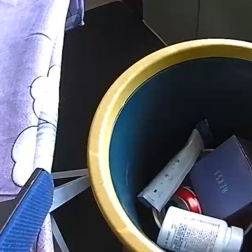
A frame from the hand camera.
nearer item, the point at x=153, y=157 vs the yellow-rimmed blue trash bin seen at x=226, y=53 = The yellow-rimmed blue trash bin seen at x=226, y=53.
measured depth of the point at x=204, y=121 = 32.9 cm.
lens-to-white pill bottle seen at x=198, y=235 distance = 25.7 cm.
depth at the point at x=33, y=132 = 16.8 cm.
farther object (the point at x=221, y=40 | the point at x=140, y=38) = The point at x=140, y=38.
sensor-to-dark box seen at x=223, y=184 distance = 29.1 cm.
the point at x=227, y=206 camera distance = 28.1 cm.
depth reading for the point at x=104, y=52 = 122.1 cm.
